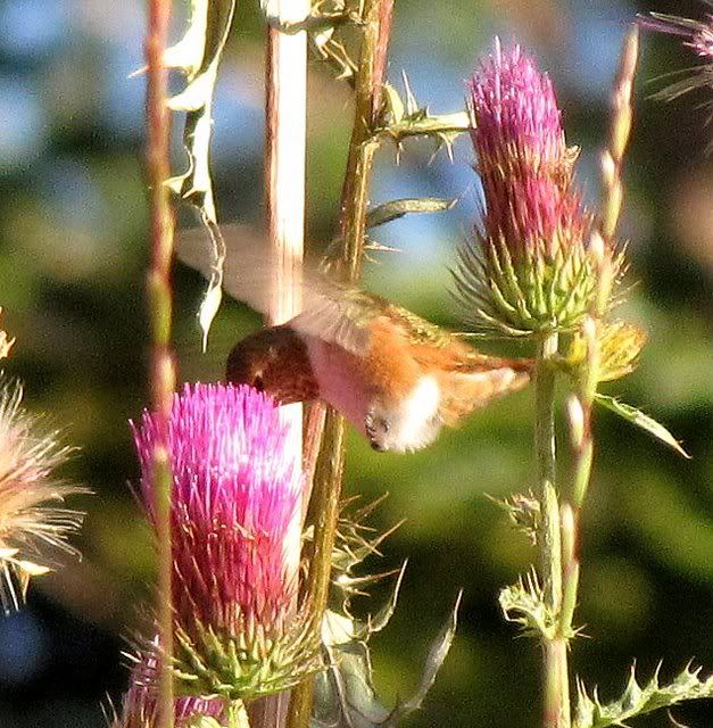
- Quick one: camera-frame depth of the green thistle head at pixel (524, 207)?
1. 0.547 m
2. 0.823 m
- 1
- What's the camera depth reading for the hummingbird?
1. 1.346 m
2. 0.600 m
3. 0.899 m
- 2
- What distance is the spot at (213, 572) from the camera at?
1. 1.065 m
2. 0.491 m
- 2
